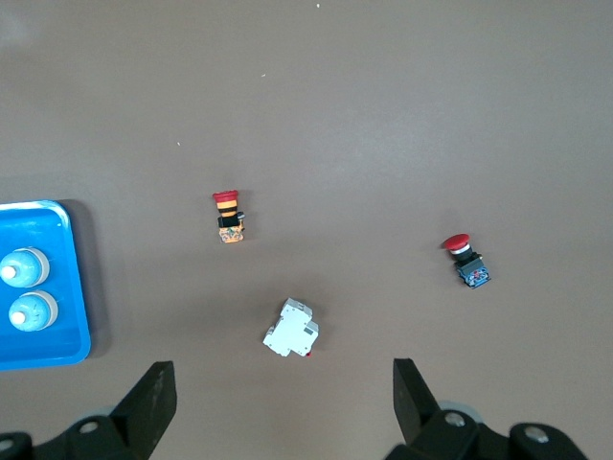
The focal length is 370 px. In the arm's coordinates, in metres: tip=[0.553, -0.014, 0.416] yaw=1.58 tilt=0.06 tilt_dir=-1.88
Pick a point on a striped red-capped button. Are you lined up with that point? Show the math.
Striped red-capped button: pixel (229, 214)
Where the gripper would land: (315, 243)
Offset right in the image ~ -0.127 m
Offset up in the image ~ 0.048 m
Image right, in the arm's axes = (cos(yaw), sin(yaw)) = (cos(1.58), sin(1.58)) = (-0.009, 1.000)
Image up, in the arm's axes = (-sin(yaw), cos(yaw)) = (-1.000, -0.009)
Move = offset right * image right + offset up * image up = -0.127 * (-0.009, 1.000) + 0.048 * (-1.000, -0.009) = (-0.047, -0.127) m
Goal = tip + move = (0.553, -0.014) + (-0.047, -0.127) = (0.506, -0.141) m
Distance to move = sqrt((-0.047)**2 + (-0.127)**2) = 0.135 m
Lined up (within 0.02 m)? 0.135 >= 0.02, so no
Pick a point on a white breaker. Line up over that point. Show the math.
White breaker: pixel (290, 329)
Where the gripper would land: (315, 243)
Offset right in the image ~ -0.037 m
Offset up in the image ~ -0.127 m
Image right, in the arm's axes = (cos(yaw), sin(yaw)) = (cos(1.58), sin(1.58)) = (-0.009, 1.000)
Image up, in the arm's axes = (-sin(yaw), cos(yaw)) = (-1.000, -0.009)
Move = offset right * image right + offset up * image up = -0.037 * (-0.009, 1.000) + (-0.127) * (-1.000, -0.009) = (0.127, -0.036) m
Goal = tip + move = (0.553, -0.014) + (0.127, -0.036) = (0.680, -0.050) m
Distance to move = sqrt(0.127**2 + (-0.036)**2) = 0.132 m
Lined up before moving (within 0.02 m)? 0.132 >= 0.02, so no
